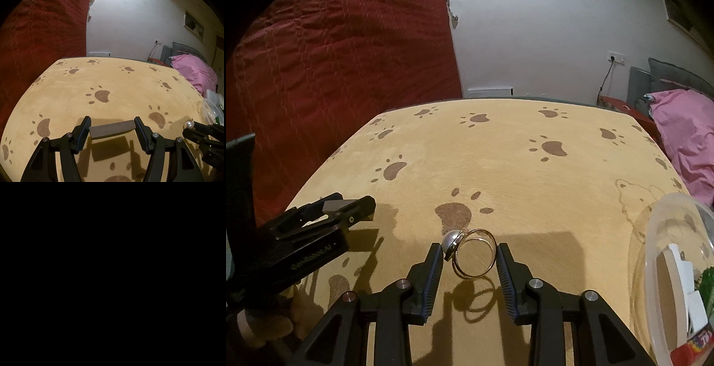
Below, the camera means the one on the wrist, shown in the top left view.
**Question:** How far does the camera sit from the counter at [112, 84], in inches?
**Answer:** ~10 in

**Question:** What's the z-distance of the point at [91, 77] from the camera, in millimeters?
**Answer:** ~276 mm

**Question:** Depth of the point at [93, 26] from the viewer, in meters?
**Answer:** ~1.23 m

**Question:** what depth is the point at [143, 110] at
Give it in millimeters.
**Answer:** ~186 mm

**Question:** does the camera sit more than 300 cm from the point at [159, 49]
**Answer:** no

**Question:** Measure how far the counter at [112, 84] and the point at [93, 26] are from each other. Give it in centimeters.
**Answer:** ~152 cm

